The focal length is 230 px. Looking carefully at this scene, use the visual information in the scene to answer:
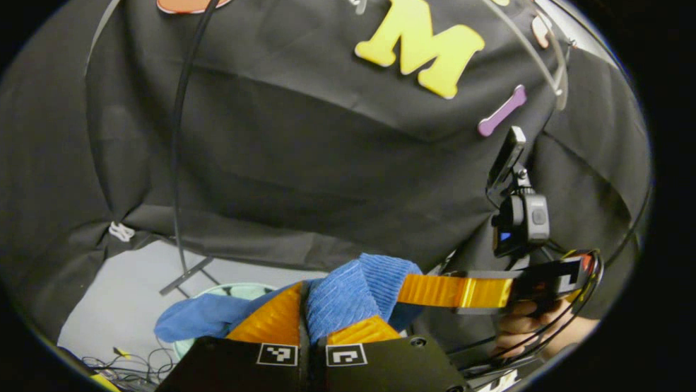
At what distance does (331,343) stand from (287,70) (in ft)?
1.784

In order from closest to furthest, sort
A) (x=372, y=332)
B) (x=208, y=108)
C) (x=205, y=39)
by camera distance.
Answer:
(x=372, y=332) < (x=205, y=39) < (x=208, y=108)

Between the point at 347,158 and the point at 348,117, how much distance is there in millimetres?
137

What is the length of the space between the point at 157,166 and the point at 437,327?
56.07 inches

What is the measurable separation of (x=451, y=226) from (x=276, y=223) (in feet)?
2.345

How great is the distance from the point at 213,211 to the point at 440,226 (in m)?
0.908

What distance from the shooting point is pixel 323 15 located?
1.132ft

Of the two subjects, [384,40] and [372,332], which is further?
[384,40]

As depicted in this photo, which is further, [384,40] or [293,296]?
[384,40]

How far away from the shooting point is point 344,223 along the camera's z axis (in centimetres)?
87.2

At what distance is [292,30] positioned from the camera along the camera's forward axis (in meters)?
0.358

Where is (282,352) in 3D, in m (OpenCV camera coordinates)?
(-0.021, 0.067, 0.063)

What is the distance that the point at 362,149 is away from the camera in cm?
61.9

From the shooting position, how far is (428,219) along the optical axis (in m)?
0.896

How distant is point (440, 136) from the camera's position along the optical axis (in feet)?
2.064

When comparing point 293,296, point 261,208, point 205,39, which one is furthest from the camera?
point 261,208

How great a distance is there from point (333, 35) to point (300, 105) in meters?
0.215

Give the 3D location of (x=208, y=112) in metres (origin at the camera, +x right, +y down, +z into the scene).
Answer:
(-0.346, -0.242, 0.454)

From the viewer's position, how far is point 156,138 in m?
0.477

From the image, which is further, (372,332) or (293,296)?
(293,296)

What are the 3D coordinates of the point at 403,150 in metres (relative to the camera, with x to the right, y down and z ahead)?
(0.166, -0.150, 0.643)

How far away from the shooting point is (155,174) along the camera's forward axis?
56.9 centimetres

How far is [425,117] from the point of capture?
22.45 inches
